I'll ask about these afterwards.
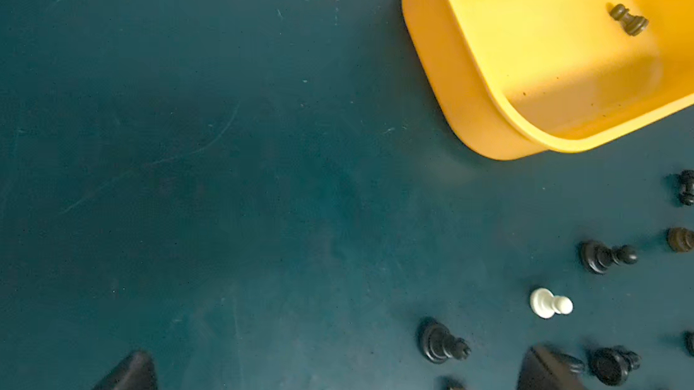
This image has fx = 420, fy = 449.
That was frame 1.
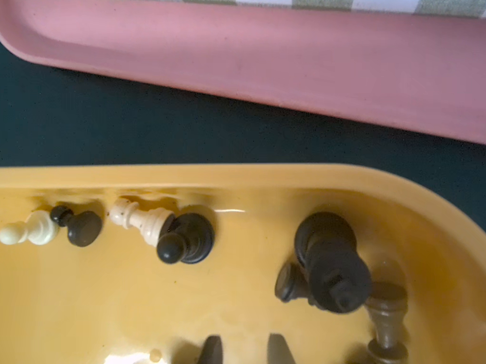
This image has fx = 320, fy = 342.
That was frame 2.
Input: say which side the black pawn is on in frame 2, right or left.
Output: left
